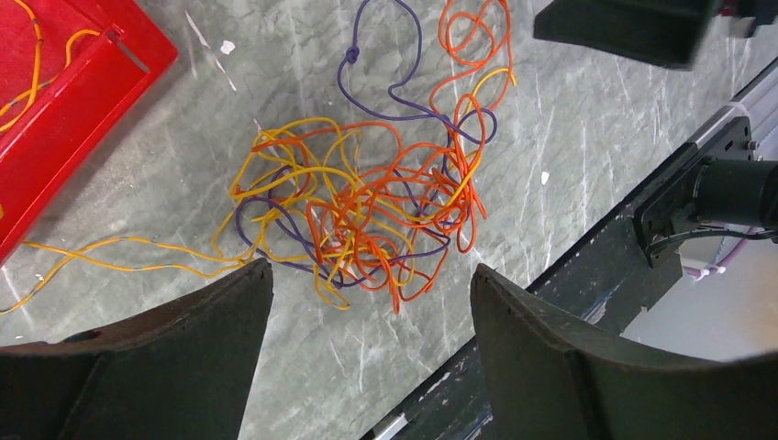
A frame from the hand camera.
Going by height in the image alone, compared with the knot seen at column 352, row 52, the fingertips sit lower.
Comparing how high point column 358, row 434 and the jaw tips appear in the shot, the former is lower.
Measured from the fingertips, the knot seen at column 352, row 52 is 145 millimetres away.
